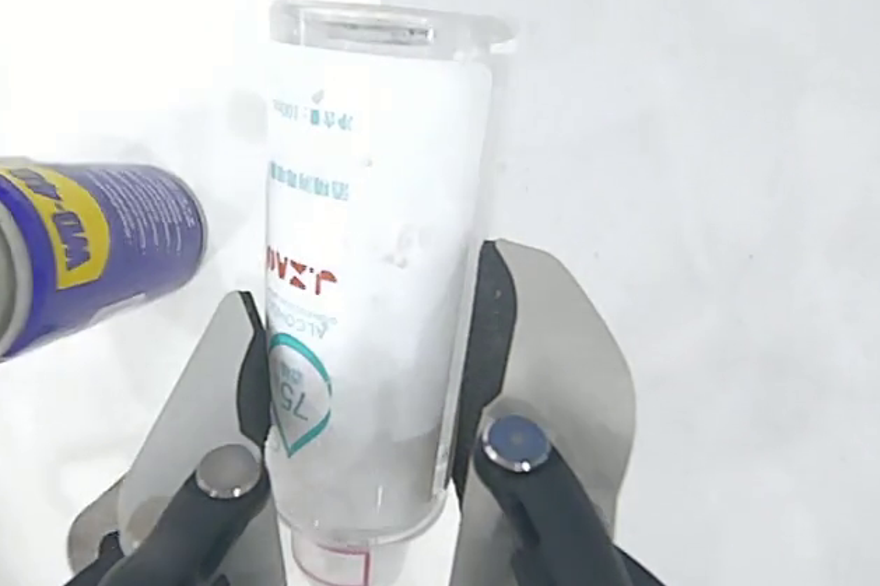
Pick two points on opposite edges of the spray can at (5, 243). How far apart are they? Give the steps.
True span ≈ 4.2 cm
Endpoints: (0, 158), (12, 356)
Span in pixels = sqrt((12 - 0)^2 + (356 - 158)^2) = 198 px
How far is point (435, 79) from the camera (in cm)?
8.9
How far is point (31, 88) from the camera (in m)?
0.222
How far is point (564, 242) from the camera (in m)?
0.764
